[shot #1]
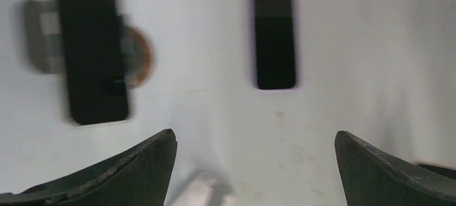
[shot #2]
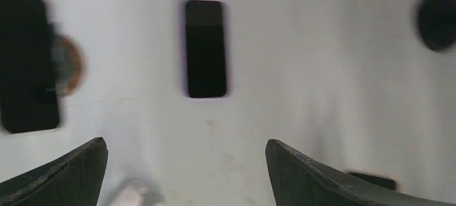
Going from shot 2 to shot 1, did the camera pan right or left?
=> Left.
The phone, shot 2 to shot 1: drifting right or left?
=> Right.
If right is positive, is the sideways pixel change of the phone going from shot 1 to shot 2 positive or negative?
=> Negative.
